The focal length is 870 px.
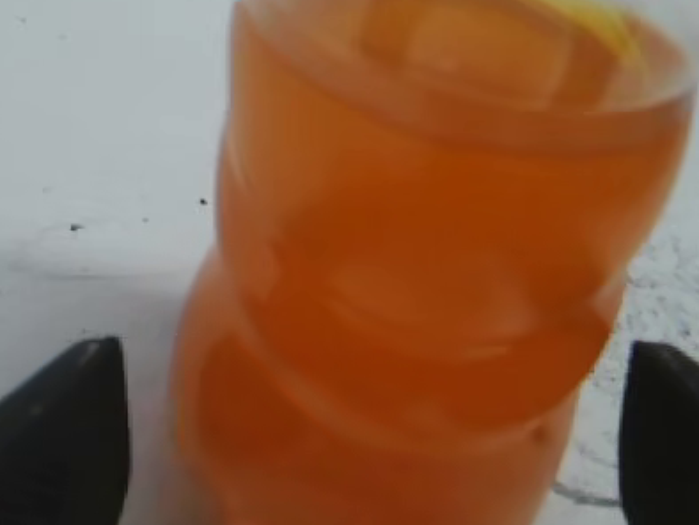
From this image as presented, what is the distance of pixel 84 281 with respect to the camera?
178mm

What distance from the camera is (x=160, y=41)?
10.05 inches

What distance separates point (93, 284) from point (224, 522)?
65mm

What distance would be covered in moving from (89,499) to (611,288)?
13.3 cm

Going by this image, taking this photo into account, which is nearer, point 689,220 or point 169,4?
point 689,220

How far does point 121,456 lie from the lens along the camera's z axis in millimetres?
120

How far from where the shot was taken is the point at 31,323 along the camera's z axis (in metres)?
0.17

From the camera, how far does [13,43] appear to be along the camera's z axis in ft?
0.79

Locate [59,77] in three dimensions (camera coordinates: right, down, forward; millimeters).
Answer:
(-78, -50, 232)

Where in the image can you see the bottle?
(444, 309)

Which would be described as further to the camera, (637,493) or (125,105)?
(125,105)

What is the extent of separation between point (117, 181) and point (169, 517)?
88 mm

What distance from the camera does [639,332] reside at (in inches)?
7.73

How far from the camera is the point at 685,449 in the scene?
0.10 meters

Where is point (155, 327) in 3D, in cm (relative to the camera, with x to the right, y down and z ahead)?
(-3.8, 1.2, 17.2)

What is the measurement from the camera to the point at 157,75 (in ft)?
0.79

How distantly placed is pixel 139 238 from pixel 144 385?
4.0 centimetres

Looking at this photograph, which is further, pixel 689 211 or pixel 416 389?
pixel 689 211
